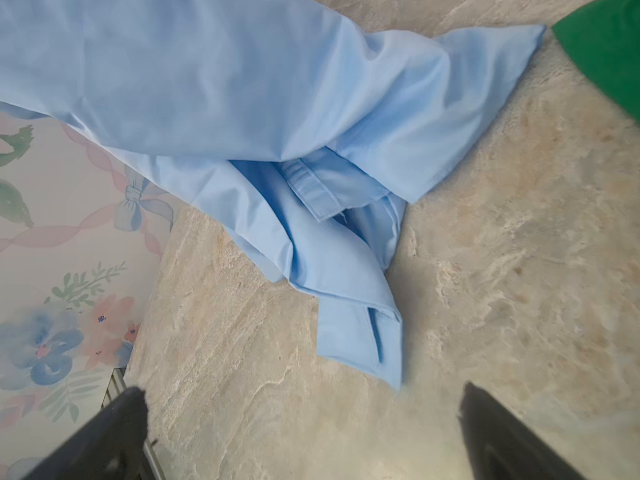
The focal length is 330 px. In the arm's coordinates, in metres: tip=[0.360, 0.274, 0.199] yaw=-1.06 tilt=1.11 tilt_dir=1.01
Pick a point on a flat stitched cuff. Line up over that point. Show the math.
Flat stitched cuff: at (367, 341)
Where the gripper would land: (498, 391)
Error right in the image ≈ -0.086 m
Error up in the image ≈ 0.035 m
Image right, in the arm's axes = (cos(yaw), sin(yaw)) = (cos(-1.06), sin(-1.06)) = (0.489, -0.872)
Image up, in the arm's axes = (-sin(yaw), cos(yaw)) = (0.872, 0.489)
Move = error right · image right + error up · image up = -0.086 · (0.489, -0.872) + 0.035 · (0.872, 0.489) = (-0.012, 0.092) m
Target = tip + move = (0.360, 0.274) + (-0.012, 0.092) = (0.348, 0.366) m
Length of the move = √((-0.012)² + 0.092²) = 0.093 m
Lined up to begin with (within 0.02 m)? 0.093 ≥ 0.02, so no
